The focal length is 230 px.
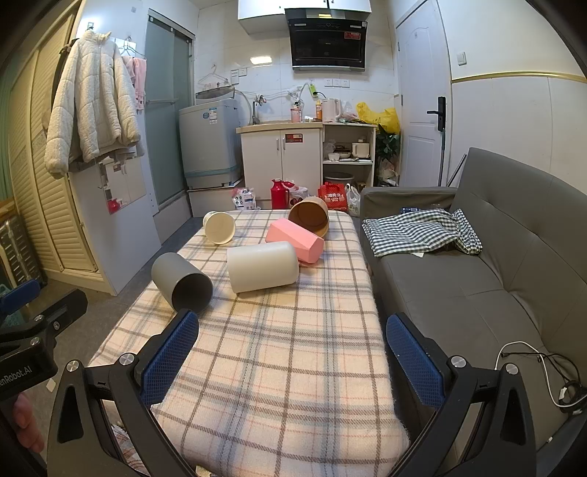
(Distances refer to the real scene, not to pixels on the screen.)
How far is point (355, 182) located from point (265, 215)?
1721mm

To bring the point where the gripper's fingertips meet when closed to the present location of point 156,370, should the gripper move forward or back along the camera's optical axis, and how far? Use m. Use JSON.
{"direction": "back", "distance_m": 0.066}

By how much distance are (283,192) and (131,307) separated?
153.0 cm

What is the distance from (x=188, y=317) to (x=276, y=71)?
8.290 ft

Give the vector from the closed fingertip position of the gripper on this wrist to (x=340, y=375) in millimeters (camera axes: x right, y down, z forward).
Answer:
(51, 108, 91)

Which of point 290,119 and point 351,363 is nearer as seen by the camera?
point 351,363

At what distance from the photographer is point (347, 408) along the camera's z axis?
0.596 feet

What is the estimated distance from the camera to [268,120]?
208.0 cm

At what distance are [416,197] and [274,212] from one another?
81.4cm

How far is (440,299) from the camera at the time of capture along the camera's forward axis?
1.864 ft

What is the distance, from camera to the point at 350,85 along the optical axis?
6.042ft

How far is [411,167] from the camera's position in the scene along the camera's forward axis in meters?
1.744

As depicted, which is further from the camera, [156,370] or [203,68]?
[203,68]

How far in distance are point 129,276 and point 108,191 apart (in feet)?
1.865

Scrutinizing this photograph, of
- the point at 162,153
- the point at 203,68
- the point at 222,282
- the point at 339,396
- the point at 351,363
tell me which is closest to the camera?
the point at 339,396

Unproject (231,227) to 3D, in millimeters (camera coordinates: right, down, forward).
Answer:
(-142, -43, 500)

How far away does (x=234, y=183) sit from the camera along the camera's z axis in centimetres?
201.8

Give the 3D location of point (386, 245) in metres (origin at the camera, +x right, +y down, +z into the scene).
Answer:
(0.365, -0.004, 0.842)

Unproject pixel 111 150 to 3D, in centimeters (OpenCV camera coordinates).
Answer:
(-98.1, -51.8, 83.6)

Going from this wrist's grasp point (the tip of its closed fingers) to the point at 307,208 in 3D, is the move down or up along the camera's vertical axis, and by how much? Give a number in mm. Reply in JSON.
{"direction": "up", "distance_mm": 122}

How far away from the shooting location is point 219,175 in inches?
75.58

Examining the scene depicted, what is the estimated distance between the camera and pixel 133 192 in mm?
1228

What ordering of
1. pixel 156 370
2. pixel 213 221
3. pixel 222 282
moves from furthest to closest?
pixel 213 221 > pixel 222 282 > pixel 156 370

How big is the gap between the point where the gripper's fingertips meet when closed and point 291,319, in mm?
185

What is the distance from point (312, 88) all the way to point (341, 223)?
2.044 metres

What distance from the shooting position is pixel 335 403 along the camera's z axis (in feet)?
0.621
